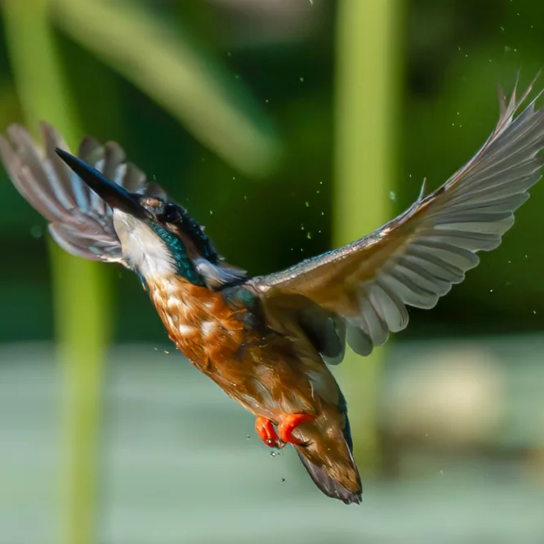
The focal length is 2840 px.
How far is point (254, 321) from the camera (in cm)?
102.2
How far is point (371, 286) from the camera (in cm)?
101.0
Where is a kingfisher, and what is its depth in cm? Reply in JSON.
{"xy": [298, 299], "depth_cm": 102.1}
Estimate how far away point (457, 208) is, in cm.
96.4
